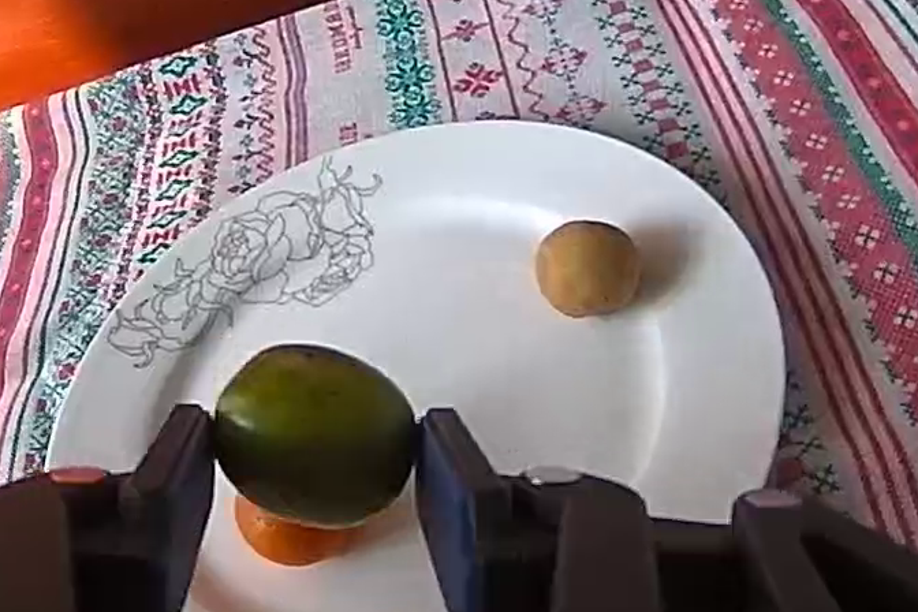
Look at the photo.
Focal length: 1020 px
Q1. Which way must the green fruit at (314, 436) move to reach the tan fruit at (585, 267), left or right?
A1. Right.

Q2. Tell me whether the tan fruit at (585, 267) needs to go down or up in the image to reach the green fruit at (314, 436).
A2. Down.

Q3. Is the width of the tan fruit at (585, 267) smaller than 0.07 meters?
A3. Yes.

